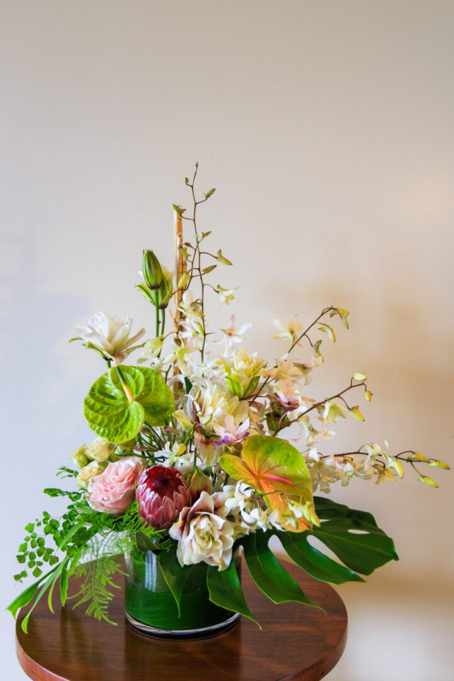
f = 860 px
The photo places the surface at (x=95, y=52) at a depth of 1.50m.
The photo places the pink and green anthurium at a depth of 1.06m.
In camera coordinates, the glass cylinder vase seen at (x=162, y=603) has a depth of 1.11m.
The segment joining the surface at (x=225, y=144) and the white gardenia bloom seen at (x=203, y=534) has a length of 0.74m.
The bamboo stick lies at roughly 1.27m from the camera.
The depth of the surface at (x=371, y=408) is 1.50m.
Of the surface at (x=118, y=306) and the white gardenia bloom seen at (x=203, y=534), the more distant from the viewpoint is the surface at (x=118, y=306).
